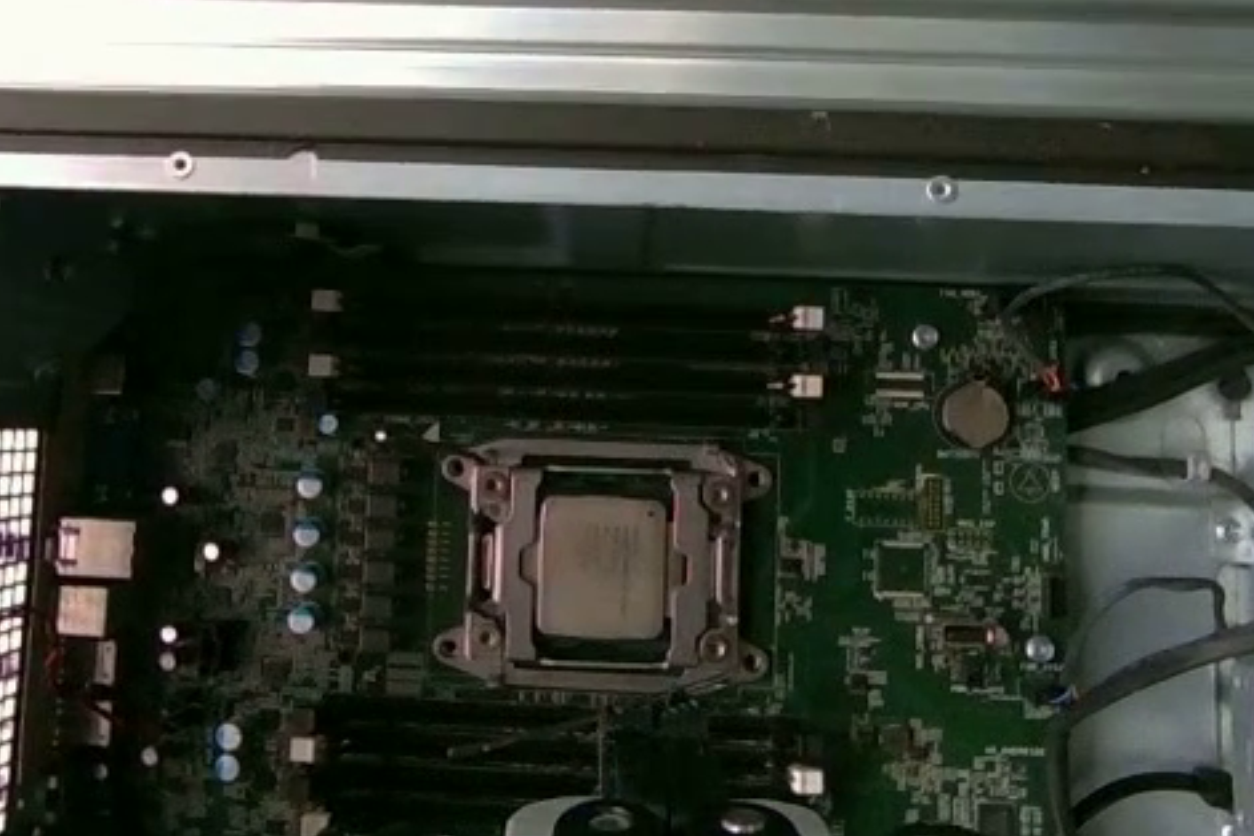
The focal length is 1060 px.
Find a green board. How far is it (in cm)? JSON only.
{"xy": [898, 547], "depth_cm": 32.6}
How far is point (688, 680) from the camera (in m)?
0.321
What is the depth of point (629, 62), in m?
0.369
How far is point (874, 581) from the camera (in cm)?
32.5
